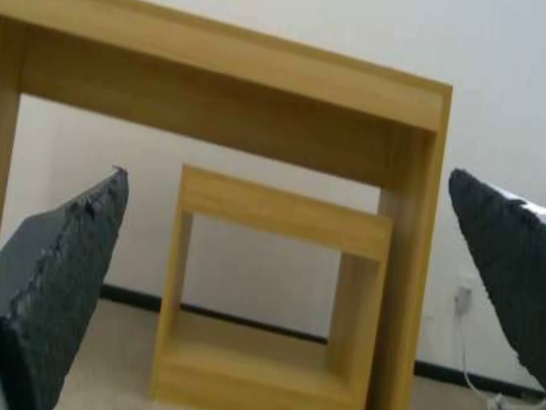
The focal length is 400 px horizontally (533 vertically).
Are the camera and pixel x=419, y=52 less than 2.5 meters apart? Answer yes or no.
Yes.
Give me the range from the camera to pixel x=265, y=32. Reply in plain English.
It's 1.70 meters away.
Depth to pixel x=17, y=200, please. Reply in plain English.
1.64 meters from the camera.
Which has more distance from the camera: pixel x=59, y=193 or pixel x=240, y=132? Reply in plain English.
Pixel x=59, y=193, by depth.
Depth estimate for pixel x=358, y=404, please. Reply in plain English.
1.12 meters, roughly.
